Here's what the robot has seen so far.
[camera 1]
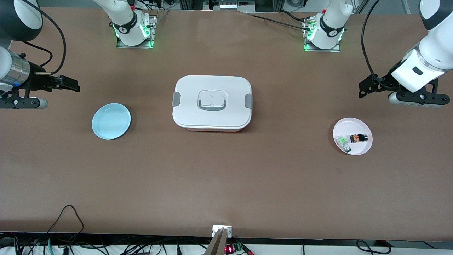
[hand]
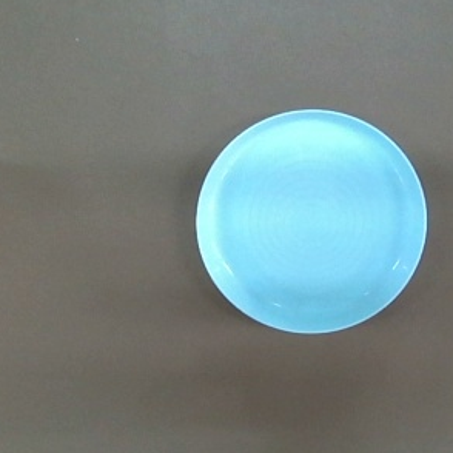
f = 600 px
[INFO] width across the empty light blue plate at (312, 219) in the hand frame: 186mm
